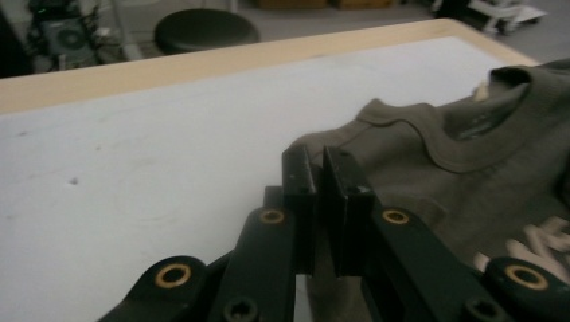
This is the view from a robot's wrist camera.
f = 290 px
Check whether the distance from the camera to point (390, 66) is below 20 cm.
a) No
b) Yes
a)
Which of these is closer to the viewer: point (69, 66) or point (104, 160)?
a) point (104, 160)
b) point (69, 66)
a)
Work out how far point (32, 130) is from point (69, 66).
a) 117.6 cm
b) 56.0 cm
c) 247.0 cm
a)
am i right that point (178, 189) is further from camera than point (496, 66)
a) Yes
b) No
b)
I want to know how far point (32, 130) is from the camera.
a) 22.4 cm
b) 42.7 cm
a)
